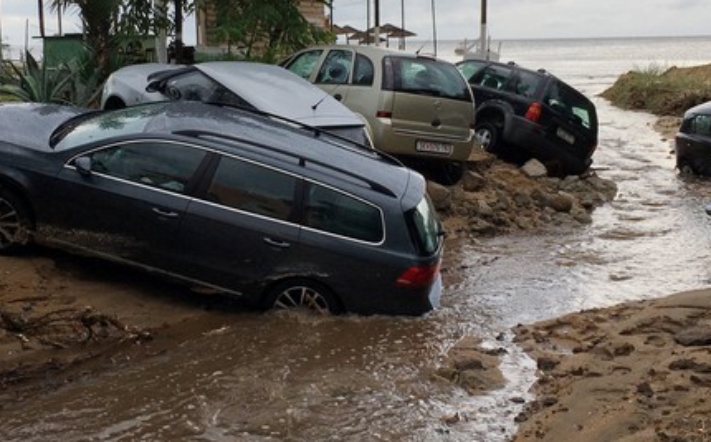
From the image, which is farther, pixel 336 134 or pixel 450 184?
pixel 450 184

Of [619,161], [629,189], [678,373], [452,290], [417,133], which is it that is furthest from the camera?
[619,161]

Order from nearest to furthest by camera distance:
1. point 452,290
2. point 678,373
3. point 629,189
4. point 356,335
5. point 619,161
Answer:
point 678,373
point 356,335
point 452,290
point 629,189
point 619,161

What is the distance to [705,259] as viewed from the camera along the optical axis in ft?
39.7

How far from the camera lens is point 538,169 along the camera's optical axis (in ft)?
55.1

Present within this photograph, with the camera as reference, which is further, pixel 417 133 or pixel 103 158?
pixel 417 133

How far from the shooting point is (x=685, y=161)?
65.8 ft

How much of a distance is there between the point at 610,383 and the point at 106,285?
418 centimetres

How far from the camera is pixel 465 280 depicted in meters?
10.7

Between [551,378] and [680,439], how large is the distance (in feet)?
6.50

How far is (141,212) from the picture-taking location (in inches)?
318

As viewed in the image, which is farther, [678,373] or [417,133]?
[417,133]

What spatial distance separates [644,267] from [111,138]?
6441 millimetres

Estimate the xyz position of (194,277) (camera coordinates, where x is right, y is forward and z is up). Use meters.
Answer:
(-1.28, 8.15, -0.45)

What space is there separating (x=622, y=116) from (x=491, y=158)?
21130 millimetres

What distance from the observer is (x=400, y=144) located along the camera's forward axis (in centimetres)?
1356

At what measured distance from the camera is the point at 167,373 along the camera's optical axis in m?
6.99

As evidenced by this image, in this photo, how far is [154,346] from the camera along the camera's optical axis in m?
7.56

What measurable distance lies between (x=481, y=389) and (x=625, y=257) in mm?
5968

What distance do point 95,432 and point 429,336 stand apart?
3.07 metres

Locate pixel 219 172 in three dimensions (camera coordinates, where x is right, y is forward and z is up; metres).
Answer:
(-1.09, 8.19, 0.38)

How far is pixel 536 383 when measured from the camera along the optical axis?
23.3 ft

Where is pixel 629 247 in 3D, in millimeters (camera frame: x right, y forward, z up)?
(3473, 13125, -333)
